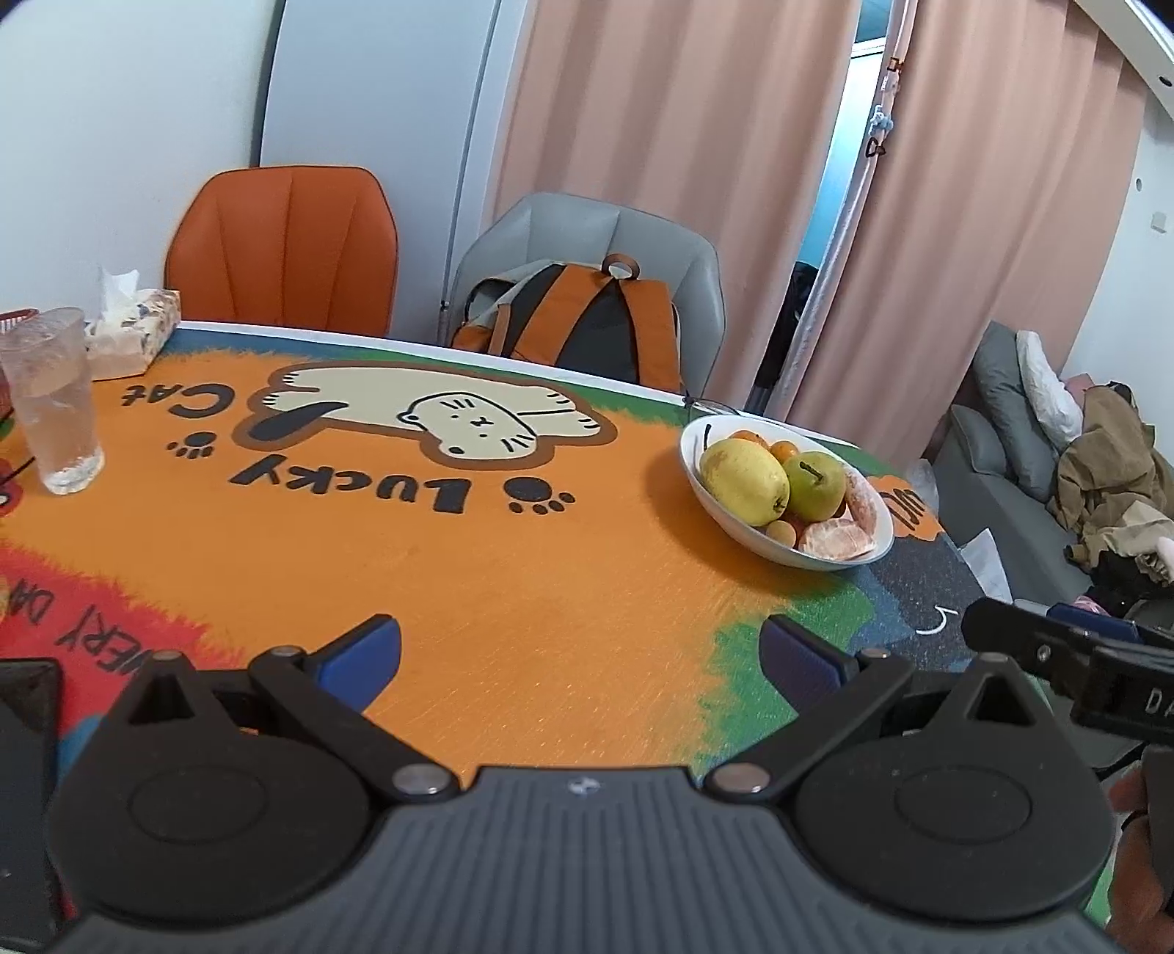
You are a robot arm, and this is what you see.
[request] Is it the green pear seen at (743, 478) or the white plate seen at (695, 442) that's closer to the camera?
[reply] the green pear
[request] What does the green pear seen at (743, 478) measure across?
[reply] approx. 55 mm
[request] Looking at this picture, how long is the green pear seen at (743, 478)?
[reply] approx. 76 mm
